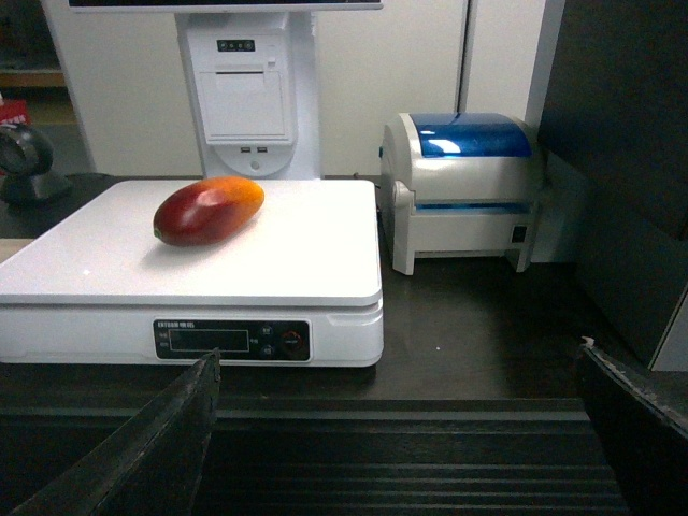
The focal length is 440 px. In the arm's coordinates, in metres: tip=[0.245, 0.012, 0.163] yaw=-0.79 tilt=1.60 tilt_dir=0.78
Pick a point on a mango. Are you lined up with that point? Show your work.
Mango: at (211, 209)
Spot straight below the gripper: below the image
Gap right in the image ≈ -0.142 m
Gap up in the image ≈ 0.294 m
Image right, in the arm's axes = (cos(yaw), sin(yaw)) = (cos(-0.79), sin(-0.79)) = (0.704, -0.710)
Image up, in the arm's axes = (-sin(yaw), cos(yaw)) = (0.710, 0.704)
Move = gap right · image right + gap up · image up = -0.142 · (0.704, -0.710) + 0.294 · (0.710, 0.704) = (0.109, 0.308) m
Target = tip + move = (0.245, 0.012) + (0.109, 0.308) = (0.354, 0.320) m
Distance to move = √(0.109² + 0.308²) = 0.327 m
Lined up (within 0.02 m)? 0.327 ≥ 0.02, so no
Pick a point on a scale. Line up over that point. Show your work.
Scale: at (249, 312)
Spot straight below the gripper: below the image
Gap right in the image ≈ -0.096 m
Gap up in the image ≈ 0.218 m
Image right, in the arm's axes = (cos(yaw), sin(yaw)) = (cos(-0.79), sin(-0.79)) = (0.704, -0.710)
Image up, in the arm's axes = (-sin(yaw), cos(yaw)) = (0.710, 0.704)
Move = gap right · image right + gap up · image up = -0.096 · (0.704, -0.710) + 0.218 · (0.710, 0.704) = (0.087, 0.222) m
Target = tip + move = (0.245, 0.012) + (0.087, 0.222) = (0.332, 0.234) m
Distance to move = √(0.087² + 0.222²) = 0.238 m
Lined up already (within 0.02 m)? 0.238 ≥ 0.02, so no
